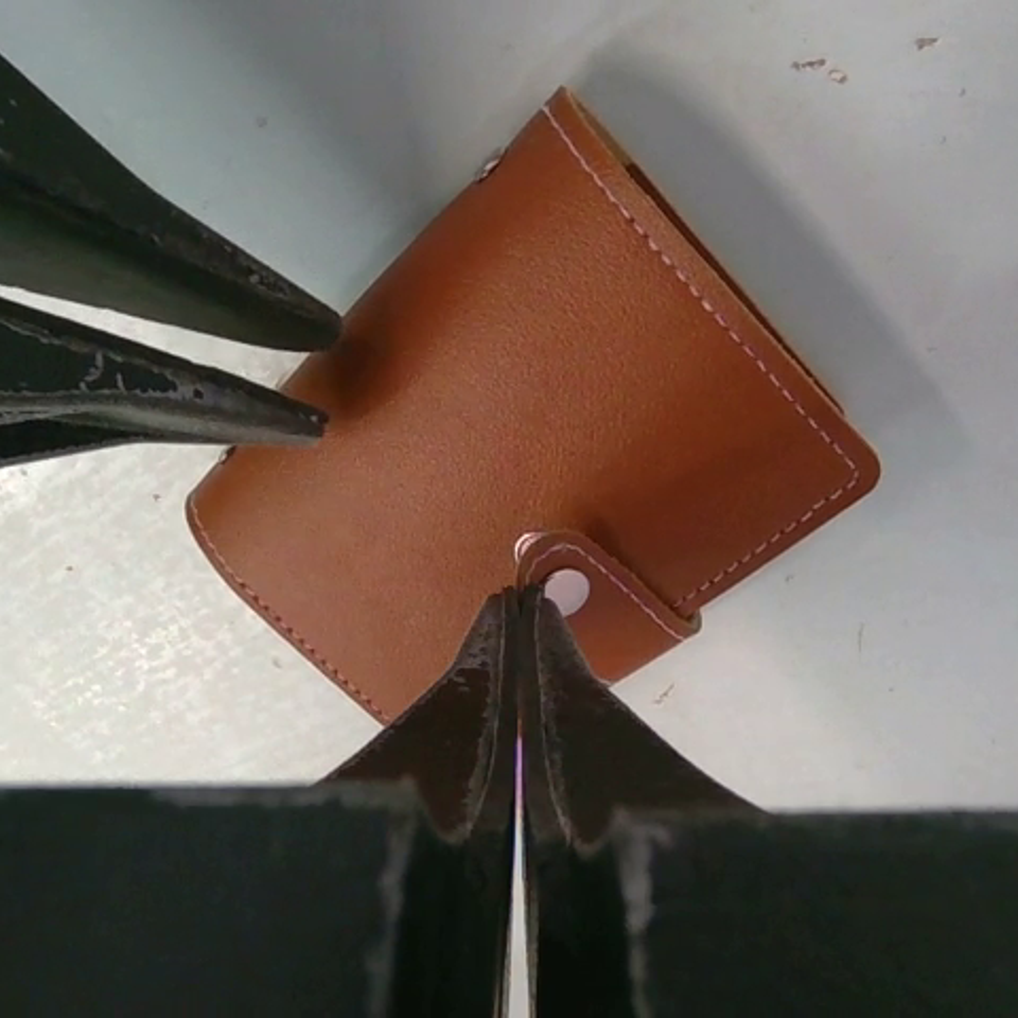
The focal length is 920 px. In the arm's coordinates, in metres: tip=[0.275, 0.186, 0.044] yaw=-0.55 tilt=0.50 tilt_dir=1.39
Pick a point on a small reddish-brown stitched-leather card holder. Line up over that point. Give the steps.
Small reddish-brown stitched-leather card holder: pixel (586, 429)
Where the gripper would land: (553, 526)
Gap right in the image ≈ 0.009 m
Gap up in the image ≈ 0.028 m
Image right, in the arm's axes = (cos(yaw), sin(yaw)) = (cos(-0.55), sin(-0.55)) = (0.853, -0.523)
Image up, in the arm's axes = (-sin(yaw), cos(yaw)) = (0.523, 0.853)
Move = gap right × image right + gap up × image up = 0.009 × (0.853, -0.523) + 0.028 × (0.523, 0.853) = (0.022, 0.019) m
Goal = tip + move = (0.275, 0.186) + (0.022, 0.019) = (0.297, 0.205) m
Distance to move = √(0.022² + 0.019²) = 0.029 m
Lined up before the move (within 0.02 m)? 0.029 ≥ 0.02, so no
